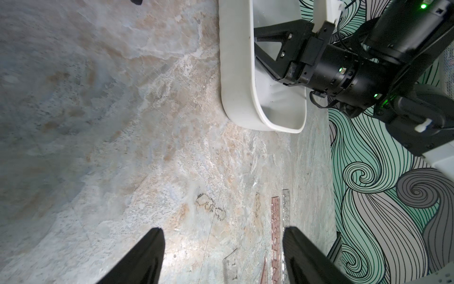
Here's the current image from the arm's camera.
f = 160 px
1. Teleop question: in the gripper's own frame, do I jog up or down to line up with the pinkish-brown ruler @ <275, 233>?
Down.
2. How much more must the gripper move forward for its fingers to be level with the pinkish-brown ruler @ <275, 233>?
14.2 centimetres.
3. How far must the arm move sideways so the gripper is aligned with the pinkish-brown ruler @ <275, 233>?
10.2 centimetres right.
